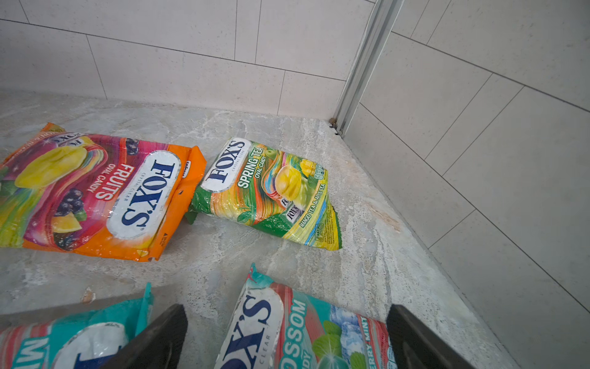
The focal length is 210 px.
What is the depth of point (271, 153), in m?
0.268
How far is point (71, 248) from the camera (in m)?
0.151
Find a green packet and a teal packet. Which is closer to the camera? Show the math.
Green packet: at (263, 187), depth ≈ 22.4 cm
Teal packet: at (76, 341), depth ≈ 11.7 cm
Comparison: 11.7 < 22.4
Closer: teal packet
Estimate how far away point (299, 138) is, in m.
0.381
